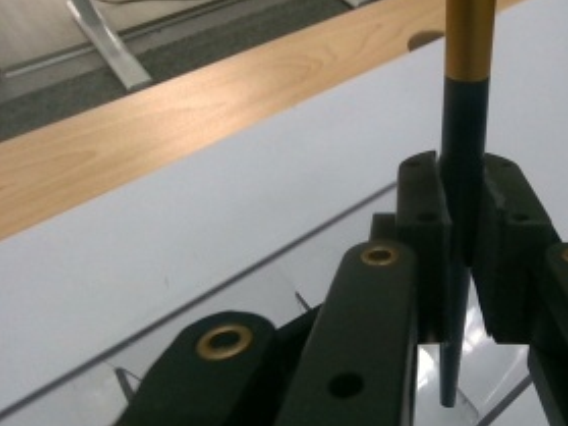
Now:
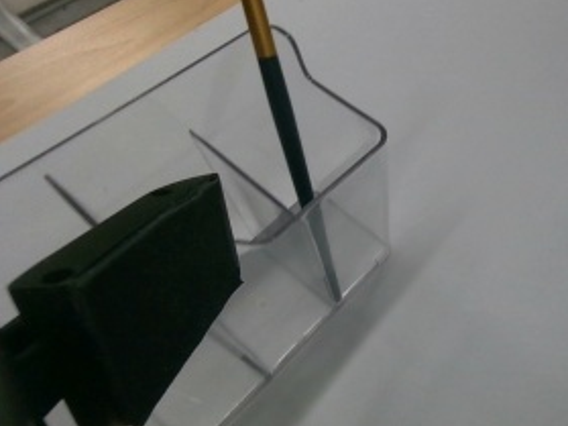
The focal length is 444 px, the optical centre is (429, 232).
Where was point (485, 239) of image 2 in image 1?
out of view
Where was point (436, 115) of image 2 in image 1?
hidden
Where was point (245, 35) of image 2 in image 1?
[388, 190]
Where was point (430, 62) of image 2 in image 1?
[538, 181]
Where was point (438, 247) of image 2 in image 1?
[537, 425]
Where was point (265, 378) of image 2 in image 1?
out of view
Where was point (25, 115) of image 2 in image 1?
[104, 170]
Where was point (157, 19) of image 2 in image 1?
[254, 84]
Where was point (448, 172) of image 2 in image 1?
hidden
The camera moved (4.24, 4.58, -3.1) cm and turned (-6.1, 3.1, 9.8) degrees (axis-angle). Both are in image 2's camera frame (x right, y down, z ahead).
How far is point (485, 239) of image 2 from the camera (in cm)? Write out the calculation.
Same point in image 1: out of view, so can't triangulate
Depth by eye ~ 23.2 cm
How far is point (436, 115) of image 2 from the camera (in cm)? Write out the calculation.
Same point in image 1: hidden, so can't triangulate
Depth by eye ~ 27.4 cm
